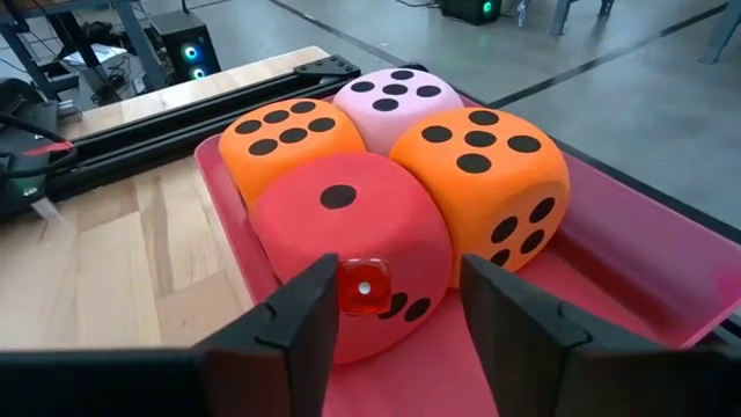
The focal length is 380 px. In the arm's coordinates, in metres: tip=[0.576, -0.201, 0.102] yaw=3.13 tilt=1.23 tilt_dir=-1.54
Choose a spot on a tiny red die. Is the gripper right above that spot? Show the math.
Tiny red die: pixel (361, 287)
Spot straight below the gripper: below the picture
Gap right in the picture ≈ -0.012 m
Gap up in the picture ≈ -0.007 m (as if seen from straight overhead; perspective puts the point's pixel above the landing spot)
Picture right, in the arm's axes = (cos(yaw), sin(yaw)) = (cos(3.13), sin(3.13)) = (-1.000, 0.012)
Picture up, in the arm's axes = (-sin(yaw), cos(yaw)) = (-0.012, -1.000)
Move = gap right * picture right + gap up * picture up = -0.012 * (-1.000, 0.012) + (-0.007) * (-0.012, -1.000) = (0.012, 0.007) m
New position = tip + move = (0.576, -0.201) + (0.012, 0.007) = (0.588, -0.194) m
Distance to move = sqrt(0.012^2 + 0.007^2) = 0.014 m
Lined up (within 0.02 m)? 0.014 < 0.02, so yes
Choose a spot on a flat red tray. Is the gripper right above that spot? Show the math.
Flat red tray: pixel (626, 250)
Spot straight below the gripper: below the picture
Gap right in the picture ≈ 0.124 m
Gap up in the picture ≈ 0.070 m
Picture right, in the arm's axes = (cos(yaw), sin(yaw)) = (cos(3.13), sin(3.13)) = (-1.000, 0.012)
Picture up, in the arm's axes = (-sin(yaw), cos(yaw)) = (-0.012, -1.000)
Move = gap right * picture right + gap up * picture up = 0.124 * (-1.000, 0.012) + 0.070 * (-0.012, -1.000) = (-0.125, -0.069) m
New position = tip + move = (0.576, -0.201) + (-0.125, -0.069) = (0.451, -0.270) m
Distance to move = sqrt((-0.125)^2 + (-0.069)^2) = 0.143 m
Lined up (within 0.02 m)? 0.143 >= 0.02, so no
